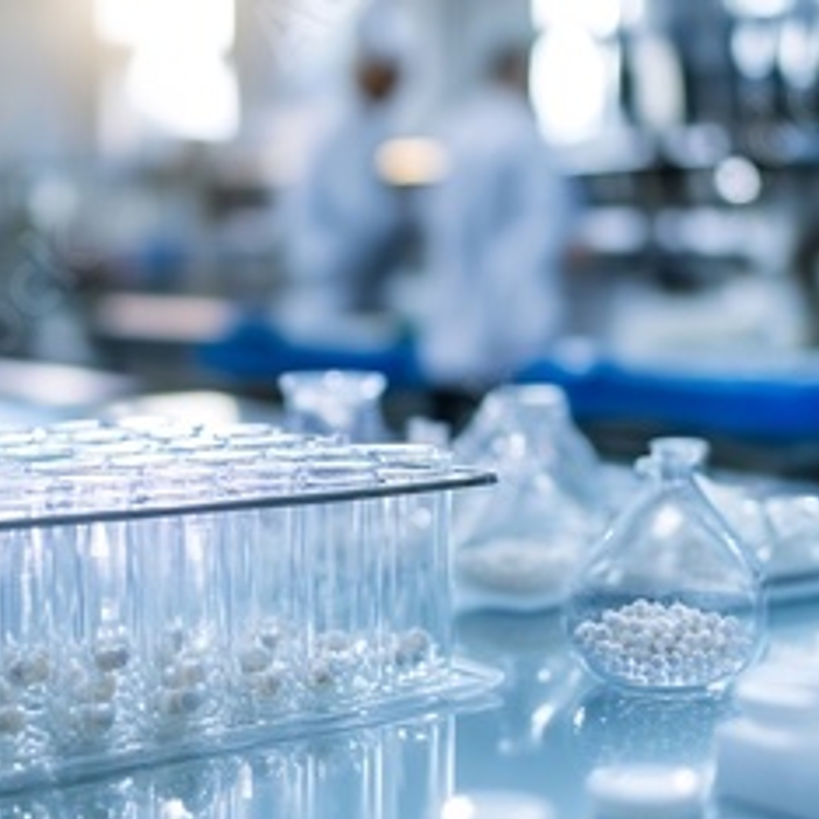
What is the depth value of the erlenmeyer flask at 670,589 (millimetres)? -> The erlenmeyer flask at 670,589 sits about 767 mm away.
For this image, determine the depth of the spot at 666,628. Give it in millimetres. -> 749 mm.
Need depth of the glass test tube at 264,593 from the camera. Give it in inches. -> Roughly 28.8 in from the viewpoint.
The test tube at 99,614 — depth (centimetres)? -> It's 70.0 cm away.
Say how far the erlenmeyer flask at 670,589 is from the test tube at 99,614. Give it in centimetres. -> The distance is about 17.6 cm.
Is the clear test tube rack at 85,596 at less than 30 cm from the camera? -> No
